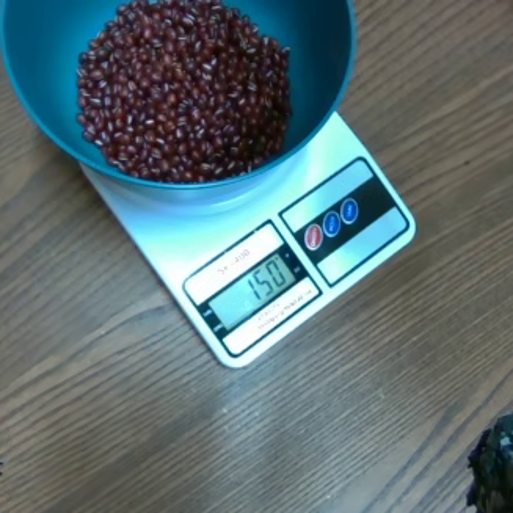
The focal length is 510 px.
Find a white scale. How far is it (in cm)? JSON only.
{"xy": [273, 275], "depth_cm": 30.7}
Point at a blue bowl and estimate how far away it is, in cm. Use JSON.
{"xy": [176, 94], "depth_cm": 27.7}
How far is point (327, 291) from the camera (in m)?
0.310
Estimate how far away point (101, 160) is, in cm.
27.7
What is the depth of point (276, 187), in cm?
30.9
